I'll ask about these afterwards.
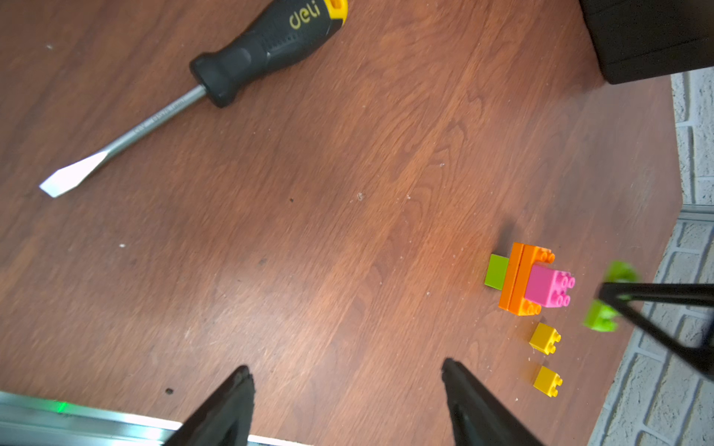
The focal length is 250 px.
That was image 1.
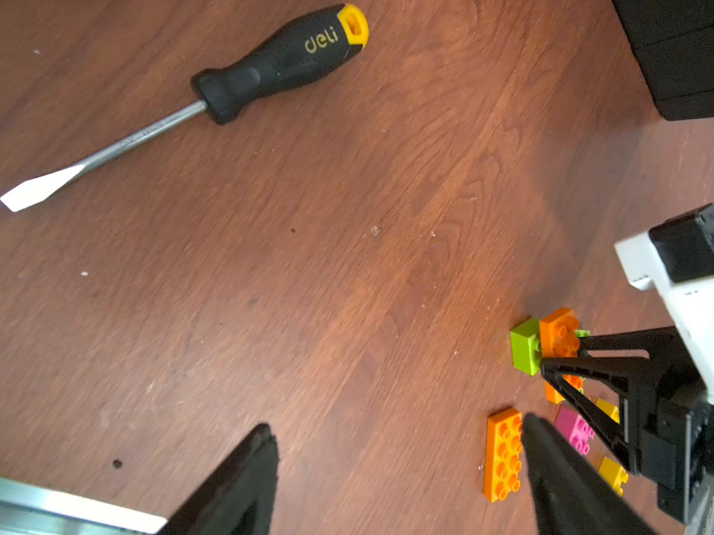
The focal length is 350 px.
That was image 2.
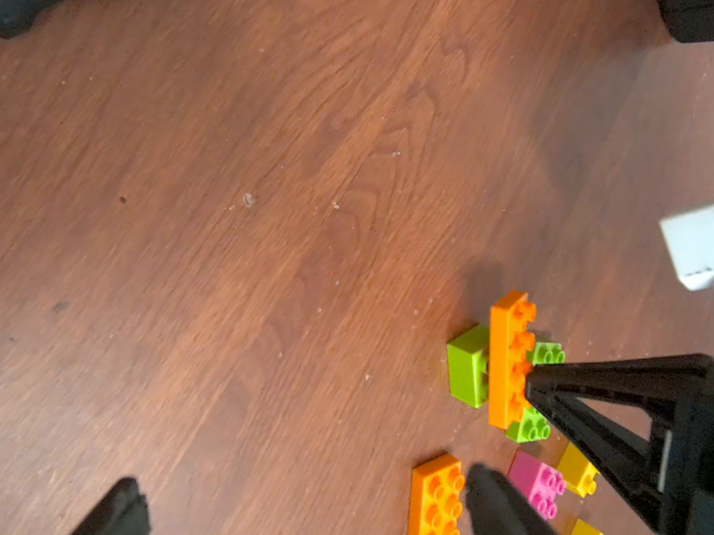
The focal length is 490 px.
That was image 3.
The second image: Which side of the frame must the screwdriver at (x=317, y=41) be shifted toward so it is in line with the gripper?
right
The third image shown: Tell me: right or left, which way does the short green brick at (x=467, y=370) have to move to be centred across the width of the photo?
left
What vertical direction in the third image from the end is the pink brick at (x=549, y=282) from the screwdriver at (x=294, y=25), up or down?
down
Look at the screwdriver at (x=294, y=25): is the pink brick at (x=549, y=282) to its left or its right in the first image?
right
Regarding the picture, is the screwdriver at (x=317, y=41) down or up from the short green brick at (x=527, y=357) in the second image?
up
